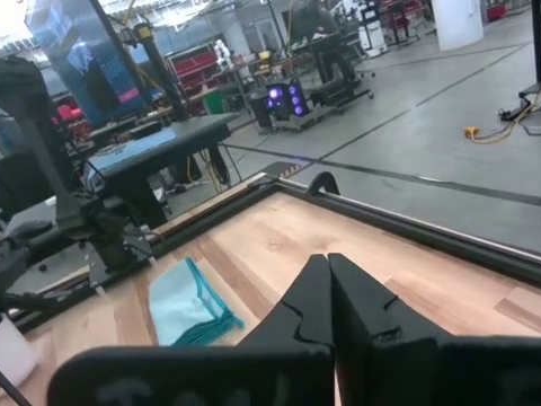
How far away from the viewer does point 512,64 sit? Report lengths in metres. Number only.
3.93
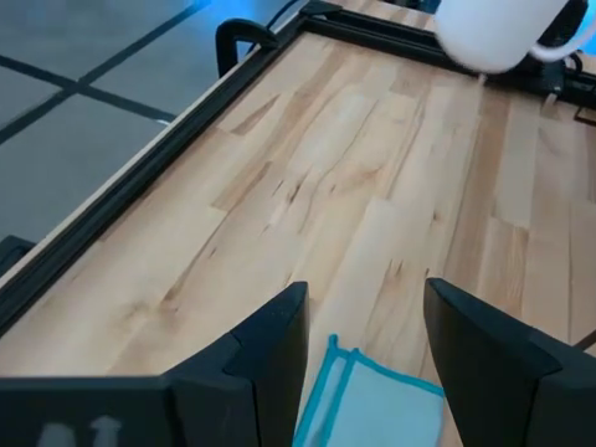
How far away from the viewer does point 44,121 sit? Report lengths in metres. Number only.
1.85
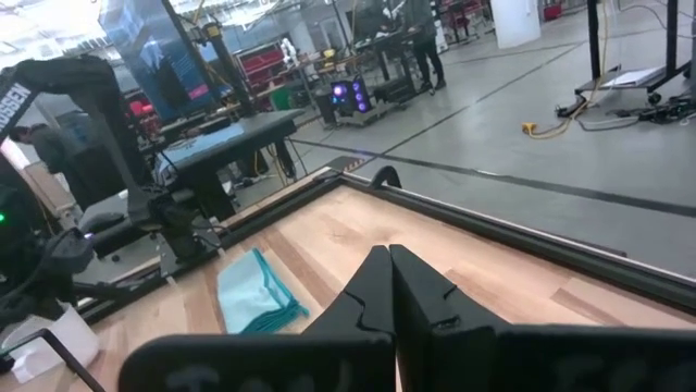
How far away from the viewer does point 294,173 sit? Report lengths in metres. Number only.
1.71
